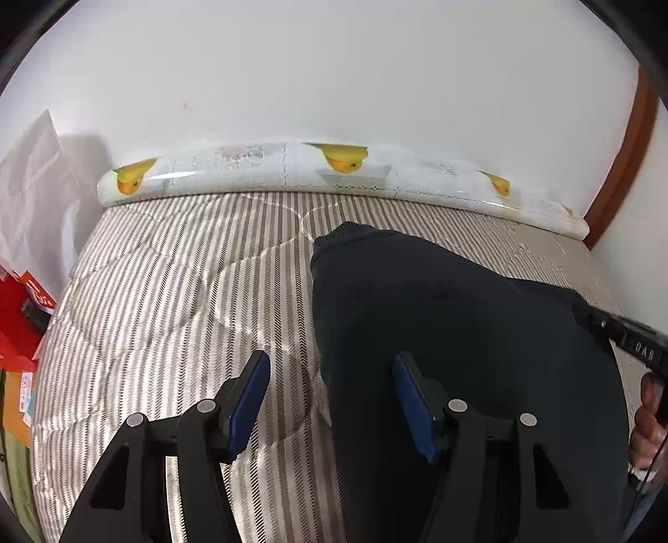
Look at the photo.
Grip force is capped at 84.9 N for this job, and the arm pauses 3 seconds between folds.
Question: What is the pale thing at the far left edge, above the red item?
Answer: A crumpled white bag

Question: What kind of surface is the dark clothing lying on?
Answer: It is lying on a quilted surface with grey and off-white stripes.

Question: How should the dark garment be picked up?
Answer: Pinch a fold gently and lift slowly

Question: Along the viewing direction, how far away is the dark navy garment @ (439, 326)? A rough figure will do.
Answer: 15cm

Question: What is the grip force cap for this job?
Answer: The grip force is capped at 84.9 N.

